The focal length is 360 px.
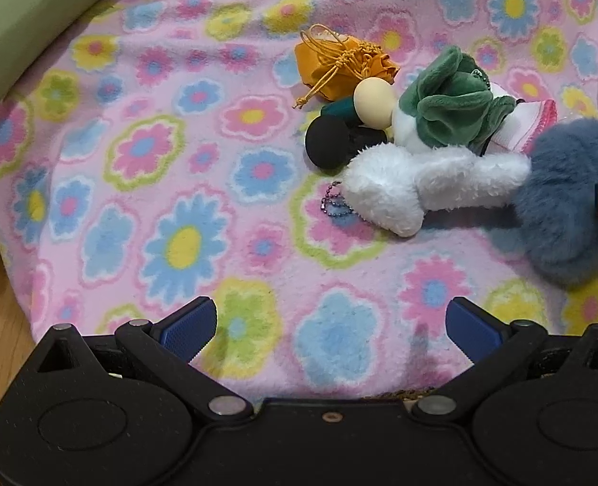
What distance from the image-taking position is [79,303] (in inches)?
8.57

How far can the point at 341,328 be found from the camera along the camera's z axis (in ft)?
0.624

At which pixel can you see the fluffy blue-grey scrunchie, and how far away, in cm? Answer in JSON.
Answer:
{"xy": [574, 202], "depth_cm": 14.7}

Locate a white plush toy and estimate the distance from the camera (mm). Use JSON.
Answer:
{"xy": [426, 188], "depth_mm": 181}

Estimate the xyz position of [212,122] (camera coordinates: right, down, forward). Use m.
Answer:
(-0.073, -0.098, 0.277)

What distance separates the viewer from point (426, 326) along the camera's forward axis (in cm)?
18.0

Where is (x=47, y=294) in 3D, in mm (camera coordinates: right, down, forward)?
(-196, 43, 224)

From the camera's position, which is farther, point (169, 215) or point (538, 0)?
point (538, 0)

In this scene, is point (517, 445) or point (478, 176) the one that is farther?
point (478, 176)

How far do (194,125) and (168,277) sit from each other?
0.132 metres

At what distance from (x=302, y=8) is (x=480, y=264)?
303mm

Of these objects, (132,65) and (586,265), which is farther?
(132,65)

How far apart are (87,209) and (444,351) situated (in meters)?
0.267

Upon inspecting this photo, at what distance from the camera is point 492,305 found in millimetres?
177

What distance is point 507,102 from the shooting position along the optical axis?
17.5 cm

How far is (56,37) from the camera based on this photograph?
258 mm

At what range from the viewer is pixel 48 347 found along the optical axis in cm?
7.7

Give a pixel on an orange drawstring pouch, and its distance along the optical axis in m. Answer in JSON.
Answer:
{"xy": [340, 64], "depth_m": 0.227}

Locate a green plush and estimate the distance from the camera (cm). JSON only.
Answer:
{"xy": [450, 107], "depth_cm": 16.5}

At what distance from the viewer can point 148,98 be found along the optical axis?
296mm

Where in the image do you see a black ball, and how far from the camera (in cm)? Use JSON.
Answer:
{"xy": [331, 140], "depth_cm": 23.6}

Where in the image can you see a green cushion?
[11, 2]
